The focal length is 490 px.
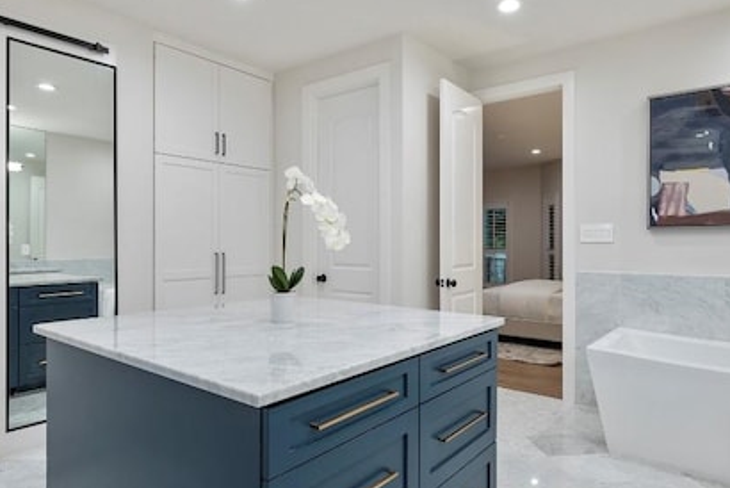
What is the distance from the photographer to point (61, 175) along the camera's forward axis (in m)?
2.86

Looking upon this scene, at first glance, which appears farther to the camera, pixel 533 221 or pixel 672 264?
pixel 533 221

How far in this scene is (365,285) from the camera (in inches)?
139

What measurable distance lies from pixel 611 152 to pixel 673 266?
0.85 meters

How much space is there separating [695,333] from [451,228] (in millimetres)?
1640

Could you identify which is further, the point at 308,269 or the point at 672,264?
the point at 308,269

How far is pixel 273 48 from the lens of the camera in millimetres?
3615

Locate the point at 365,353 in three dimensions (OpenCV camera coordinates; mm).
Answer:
(3, 295, 1301)

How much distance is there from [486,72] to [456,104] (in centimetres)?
67

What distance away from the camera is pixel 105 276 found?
303 centimetres

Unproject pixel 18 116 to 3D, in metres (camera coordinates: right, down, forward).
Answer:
(-1.90, -0.70, 2.69)

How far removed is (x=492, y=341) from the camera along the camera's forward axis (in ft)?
5.93

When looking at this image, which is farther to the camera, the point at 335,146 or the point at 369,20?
the point at 335,146

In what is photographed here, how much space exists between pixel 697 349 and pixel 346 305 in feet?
7.31

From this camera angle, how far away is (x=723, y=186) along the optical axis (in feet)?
9.51

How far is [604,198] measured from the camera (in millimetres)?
3346

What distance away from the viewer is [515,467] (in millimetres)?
2497

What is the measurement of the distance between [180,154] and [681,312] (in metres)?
3.48

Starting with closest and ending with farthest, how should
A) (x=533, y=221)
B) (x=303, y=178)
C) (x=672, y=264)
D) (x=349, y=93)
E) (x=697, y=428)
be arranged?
1. (x=303, y=178)
2. (x=697, y=428)
3. (x=672, y=264)
4. (x=349, y=93)
5. (x=533, y=221)

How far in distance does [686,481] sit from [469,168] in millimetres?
2317

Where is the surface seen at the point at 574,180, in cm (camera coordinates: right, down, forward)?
(148, -45, 345)

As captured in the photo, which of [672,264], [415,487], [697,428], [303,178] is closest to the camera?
[415,487]

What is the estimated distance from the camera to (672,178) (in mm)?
3064
